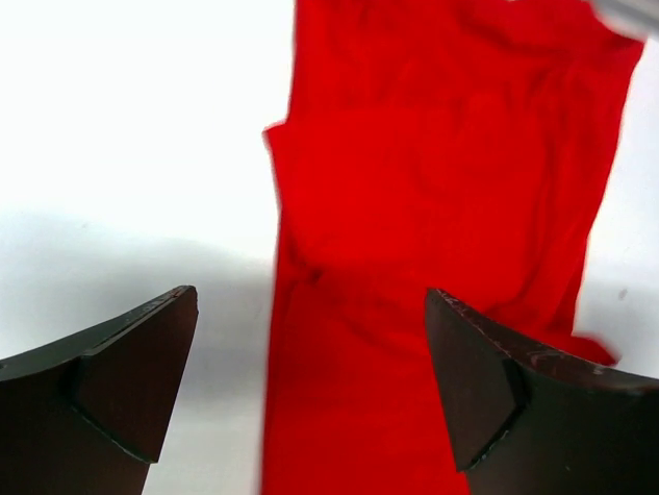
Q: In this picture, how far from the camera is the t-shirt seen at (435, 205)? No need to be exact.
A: 28 centimeters.
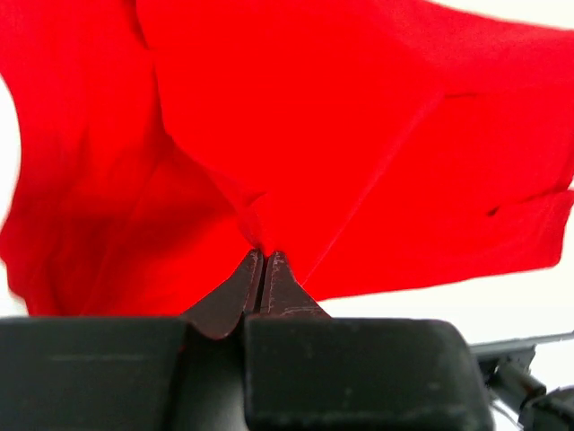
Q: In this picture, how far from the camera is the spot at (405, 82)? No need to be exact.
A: 29 centimeters.
